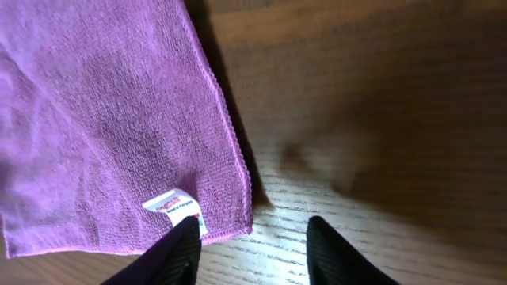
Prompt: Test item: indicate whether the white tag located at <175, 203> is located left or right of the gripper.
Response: The white tag located at <175, 203> lies to the gripper's left.

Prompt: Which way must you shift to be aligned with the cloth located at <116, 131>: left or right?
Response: With the gripper as reference, the cloth located at <116, 131> sits to the left.

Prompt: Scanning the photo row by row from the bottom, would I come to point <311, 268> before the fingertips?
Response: Yes.

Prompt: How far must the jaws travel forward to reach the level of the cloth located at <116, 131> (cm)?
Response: Measured along the approach axis, the fingertips are short of the cloth located at <116, 131> by 5.8 centimetres.

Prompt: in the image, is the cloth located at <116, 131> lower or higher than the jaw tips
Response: The cloth located at <116, 131> is higher in the image.

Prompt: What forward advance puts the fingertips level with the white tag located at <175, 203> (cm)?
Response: In the pointing direction, the distance still to close between the jaws and the white tag located at <175, 203> is 4.0 centimetres.

